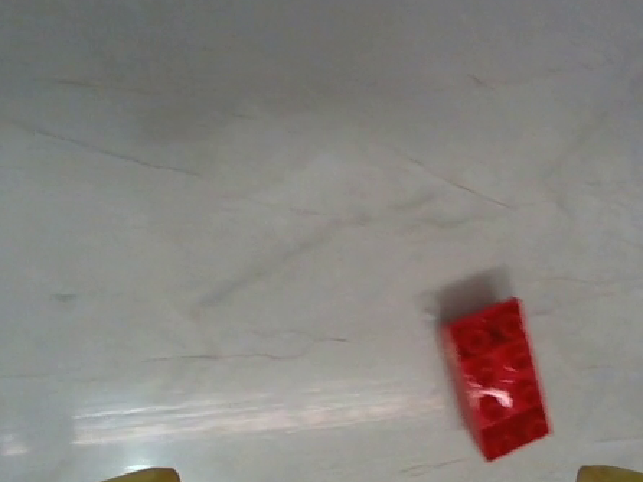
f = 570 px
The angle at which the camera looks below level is 77 deg.
